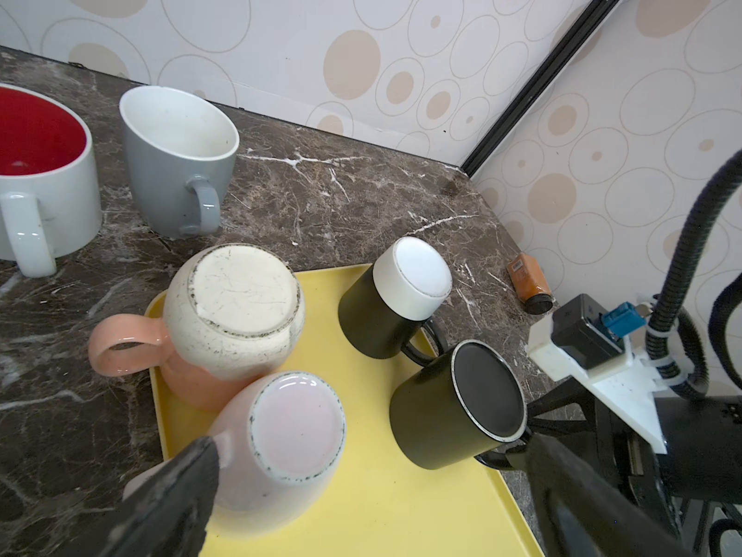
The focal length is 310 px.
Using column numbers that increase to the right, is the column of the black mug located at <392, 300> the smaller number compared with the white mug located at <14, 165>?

no

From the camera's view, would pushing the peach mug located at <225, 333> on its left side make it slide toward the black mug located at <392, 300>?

yes

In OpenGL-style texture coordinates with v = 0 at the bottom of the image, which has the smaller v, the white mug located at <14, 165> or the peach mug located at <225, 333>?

the peach mug

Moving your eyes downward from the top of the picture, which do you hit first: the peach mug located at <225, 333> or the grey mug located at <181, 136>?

the grey mug

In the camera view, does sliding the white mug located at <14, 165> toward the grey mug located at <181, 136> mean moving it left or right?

right

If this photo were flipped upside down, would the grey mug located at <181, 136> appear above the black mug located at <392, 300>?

no

